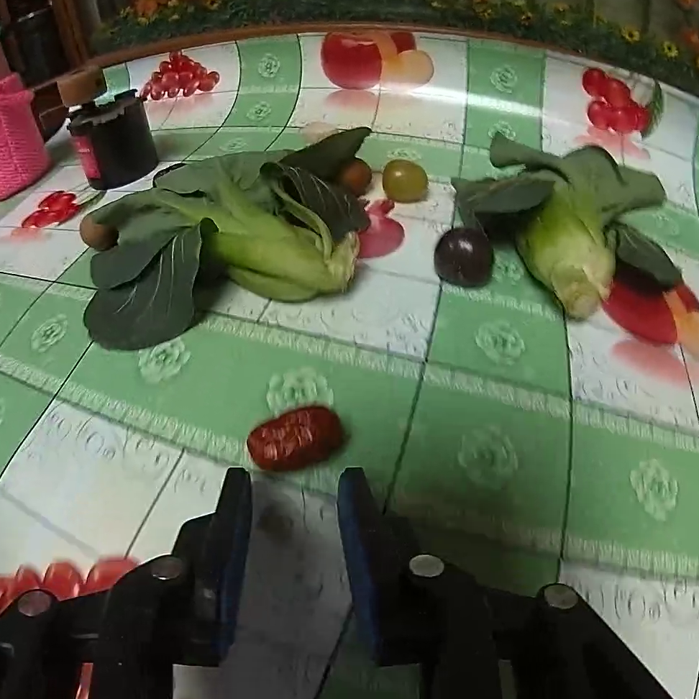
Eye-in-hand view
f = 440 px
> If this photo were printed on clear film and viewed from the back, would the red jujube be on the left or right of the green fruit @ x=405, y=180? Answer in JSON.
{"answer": "right"}
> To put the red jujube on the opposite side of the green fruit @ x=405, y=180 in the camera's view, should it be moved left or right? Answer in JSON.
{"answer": "right"}
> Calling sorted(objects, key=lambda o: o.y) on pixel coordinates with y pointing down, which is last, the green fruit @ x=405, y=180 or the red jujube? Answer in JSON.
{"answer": "the red jujube"}
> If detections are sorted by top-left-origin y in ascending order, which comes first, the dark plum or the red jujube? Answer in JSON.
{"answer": "the dark plum"}
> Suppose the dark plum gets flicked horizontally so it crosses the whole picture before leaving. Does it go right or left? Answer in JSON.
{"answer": "left"}
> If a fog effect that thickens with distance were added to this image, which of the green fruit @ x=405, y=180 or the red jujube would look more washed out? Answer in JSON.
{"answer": "the green fruit"}
